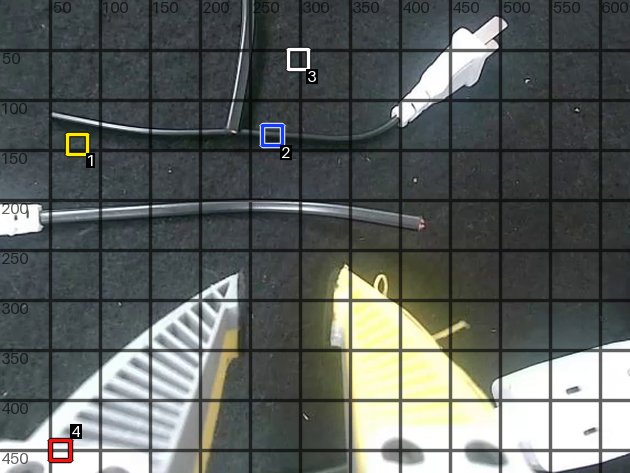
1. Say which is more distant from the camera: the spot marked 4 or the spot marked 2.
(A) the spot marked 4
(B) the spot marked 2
(B)
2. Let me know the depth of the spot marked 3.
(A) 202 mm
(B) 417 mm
(A)
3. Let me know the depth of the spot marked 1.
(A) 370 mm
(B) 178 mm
(B)
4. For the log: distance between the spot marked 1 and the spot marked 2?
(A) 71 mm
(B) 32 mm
(A)
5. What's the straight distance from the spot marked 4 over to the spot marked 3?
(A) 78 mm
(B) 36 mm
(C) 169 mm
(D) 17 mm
(C)
